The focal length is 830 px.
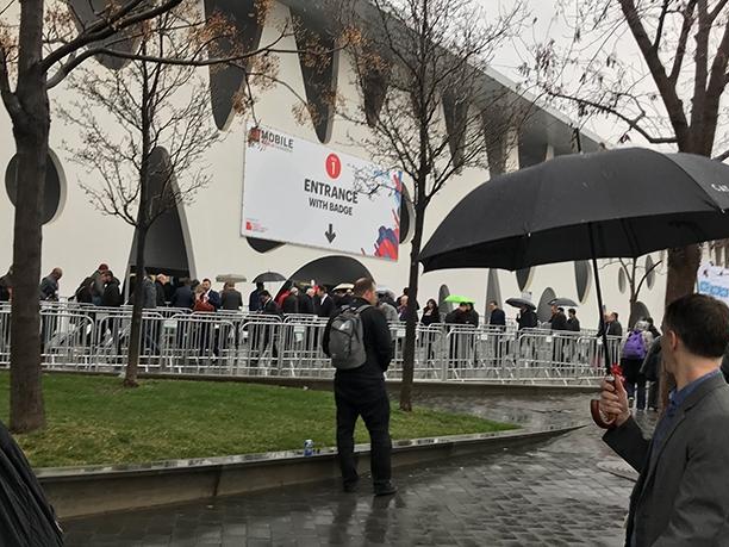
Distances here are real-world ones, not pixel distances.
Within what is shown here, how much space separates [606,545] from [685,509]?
427 cm

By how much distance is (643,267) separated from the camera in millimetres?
58692

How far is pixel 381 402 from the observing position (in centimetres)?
769

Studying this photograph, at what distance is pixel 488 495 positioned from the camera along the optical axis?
801 centimetres

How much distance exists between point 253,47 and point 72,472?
60.0 ft

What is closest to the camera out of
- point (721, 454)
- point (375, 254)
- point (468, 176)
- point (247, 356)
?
point (721, 454)

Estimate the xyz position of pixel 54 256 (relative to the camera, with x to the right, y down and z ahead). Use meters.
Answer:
(-7.50, -0.40, 20.01)

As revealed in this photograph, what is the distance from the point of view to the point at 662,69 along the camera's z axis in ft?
27.7

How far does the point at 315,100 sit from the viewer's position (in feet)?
91.9

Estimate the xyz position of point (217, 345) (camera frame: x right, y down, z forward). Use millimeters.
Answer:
(-2573, 1250, 14516)

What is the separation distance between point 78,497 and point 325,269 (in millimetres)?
24307

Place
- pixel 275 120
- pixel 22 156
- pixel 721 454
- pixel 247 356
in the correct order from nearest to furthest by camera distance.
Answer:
pixel 721 454, pixel 22 156, pixel 247 356, pixel 275 120

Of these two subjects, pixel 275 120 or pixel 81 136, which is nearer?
pixel 81 136

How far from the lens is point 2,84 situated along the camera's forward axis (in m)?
7.66

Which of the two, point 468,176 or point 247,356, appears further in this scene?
point 468,176

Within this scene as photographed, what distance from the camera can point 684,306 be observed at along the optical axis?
2981mm

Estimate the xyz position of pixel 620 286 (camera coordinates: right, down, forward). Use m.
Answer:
(17.22, 0.88, 56.40)

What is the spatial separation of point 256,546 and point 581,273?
4914cm

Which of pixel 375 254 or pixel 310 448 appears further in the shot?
pixel 375 254

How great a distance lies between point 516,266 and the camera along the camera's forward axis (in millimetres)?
4815

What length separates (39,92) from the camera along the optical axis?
762cm

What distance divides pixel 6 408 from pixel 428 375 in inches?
357

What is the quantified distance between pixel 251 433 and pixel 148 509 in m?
2.35
